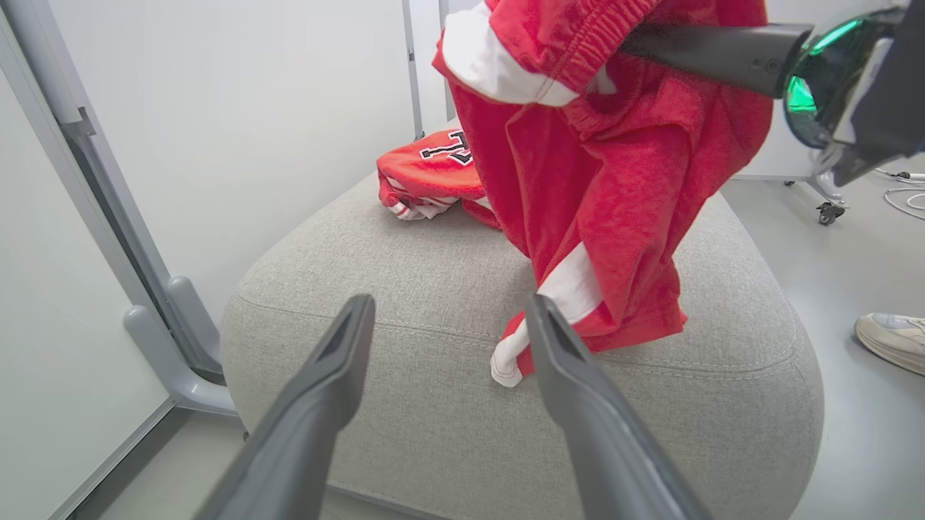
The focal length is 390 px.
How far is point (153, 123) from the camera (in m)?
0.552
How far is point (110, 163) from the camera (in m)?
0.504
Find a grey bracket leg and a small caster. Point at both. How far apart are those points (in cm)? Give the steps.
Grey bracket leg: pixel (197, 394), depth ≈ 62.3 cm
Small caster: pixel (833, 211), depth ≈ 108.4 cm
Offset across the image ≈ 153.7 cm
Depth offset = 108.4 - 62.3 = 46.1 cm
Total distance = √(offset across the image² + depth offset²) = √(153.7² + 46.1²) = 160.5 cm
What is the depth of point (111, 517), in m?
0.528
